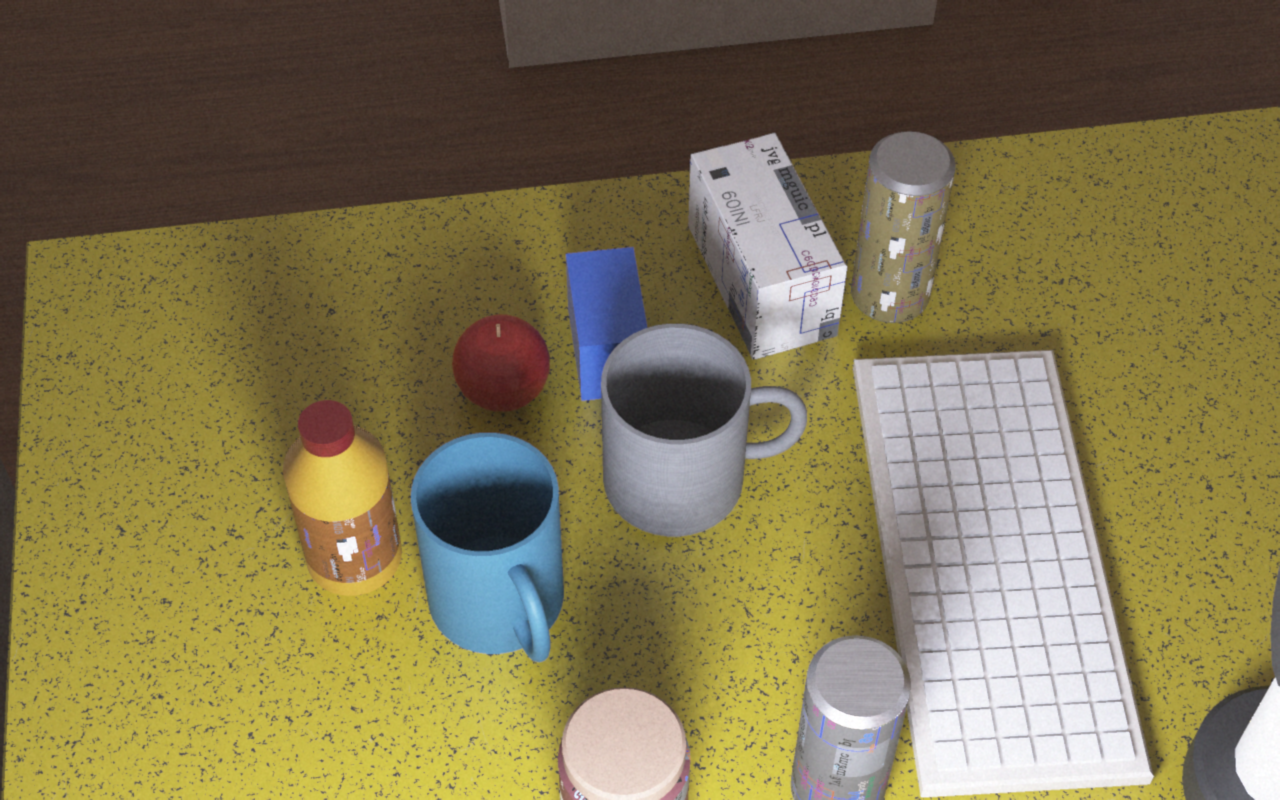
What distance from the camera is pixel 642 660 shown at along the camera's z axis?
45.20 inches

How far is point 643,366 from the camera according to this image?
1.191 meters

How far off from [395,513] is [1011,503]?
1.227ft

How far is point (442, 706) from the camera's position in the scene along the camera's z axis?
1.130m

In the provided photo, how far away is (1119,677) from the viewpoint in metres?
1.127

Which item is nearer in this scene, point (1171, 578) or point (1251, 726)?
point (1251, 726)

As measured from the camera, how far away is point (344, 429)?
3.525 ft

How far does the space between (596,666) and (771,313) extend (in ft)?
0.845

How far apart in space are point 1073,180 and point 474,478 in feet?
1.659

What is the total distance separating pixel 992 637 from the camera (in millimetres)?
1139

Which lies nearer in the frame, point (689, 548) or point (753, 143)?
point (689, 548)

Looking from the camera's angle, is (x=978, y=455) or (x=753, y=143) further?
(x=753, y=143)

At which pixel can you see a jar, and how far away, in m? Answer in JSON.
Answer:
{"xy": [624, 749], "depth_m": 0.985}

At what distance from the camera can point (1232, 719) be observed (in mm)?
1088

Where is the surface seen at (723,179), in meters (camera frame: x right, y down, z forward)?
(0.054, -0.144, 1.274)

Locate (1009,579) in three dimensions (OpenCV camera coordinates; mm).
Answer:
(220, 107, 1162)

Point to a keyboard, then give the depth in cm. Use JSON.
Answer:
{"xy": [996, 577], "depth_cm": 116.3}

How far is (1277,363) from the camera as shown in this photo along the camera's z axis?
1.279 m

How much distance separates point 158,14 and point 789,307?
166.1 cm
